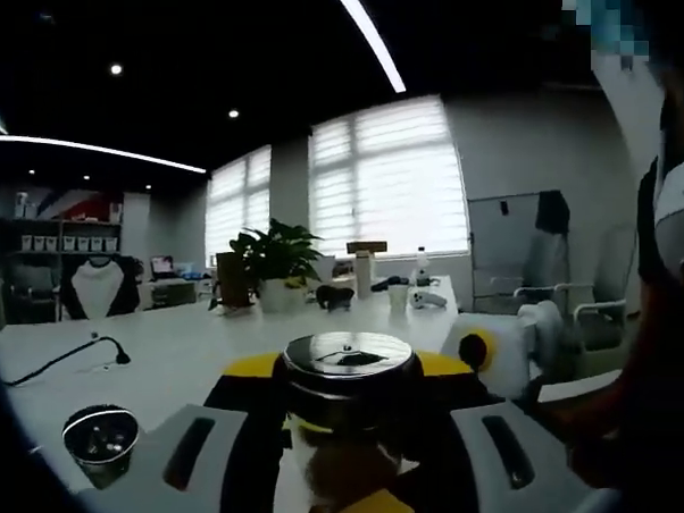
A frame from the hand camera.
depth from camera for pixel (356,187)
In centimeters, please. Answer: 255.7 centimeters
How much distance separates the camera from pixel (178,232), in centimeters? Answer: 437.6 centimeters
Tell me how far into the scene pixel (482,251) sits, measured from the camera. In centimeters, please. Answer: 171.5 centimeters
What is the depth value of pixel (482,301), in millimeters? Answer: 1704 millimeters
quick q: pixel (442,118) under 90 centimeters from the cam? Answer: No
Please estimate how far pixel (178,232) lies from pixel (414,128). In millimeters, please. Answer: 4973 millimeters
